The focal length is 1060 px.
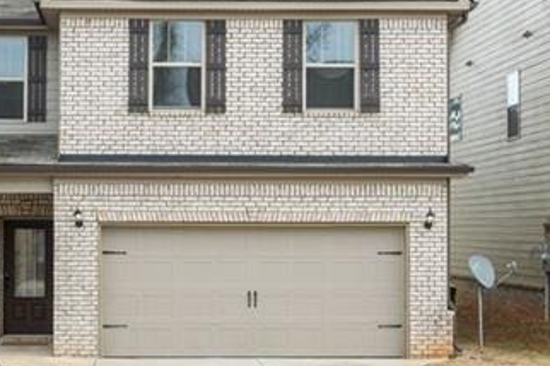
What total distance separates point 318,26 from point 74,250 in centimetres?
553

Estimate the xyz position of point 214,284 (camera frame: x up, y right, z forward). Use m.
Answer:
(-1.69, -1.01, 17.63)

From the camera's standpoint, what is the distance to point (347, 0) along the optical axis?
1773cm

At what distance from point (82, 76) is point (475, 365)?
7.76 metres

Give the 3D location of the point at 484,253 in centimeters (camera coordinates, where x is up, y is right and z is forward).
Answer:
(-172, 499, 2641)

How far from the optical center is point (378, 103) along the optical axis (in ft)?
59.1

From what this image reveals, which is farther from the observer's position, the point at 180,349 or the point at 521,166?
the point at 521,166

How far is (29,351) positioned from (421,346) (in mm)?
6505

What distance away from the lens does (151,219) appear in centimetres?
1730

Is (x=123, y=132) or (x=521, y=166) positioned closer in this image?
(x=123, y=132)

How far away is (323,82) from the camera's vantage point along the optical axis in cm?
1803

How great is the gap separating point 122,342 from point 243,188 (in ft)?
10.6

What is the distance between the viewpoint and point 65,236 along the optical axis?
17.1 meters

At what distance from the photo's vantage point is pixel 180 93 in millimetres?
17713

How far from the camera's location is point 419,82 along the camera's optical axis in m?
18.2

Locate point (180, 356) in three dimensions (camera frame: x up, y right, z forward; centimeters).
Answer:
(-286, -156, 1740)

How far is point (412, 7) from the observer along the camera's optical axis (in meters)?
17.9

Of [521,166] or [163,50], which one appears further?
[521,166]

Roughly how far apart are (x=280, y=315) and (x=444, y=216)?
124 inches

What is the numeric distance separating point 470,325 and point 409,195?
6895mm

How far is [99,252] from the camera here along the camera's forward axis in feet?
56.8
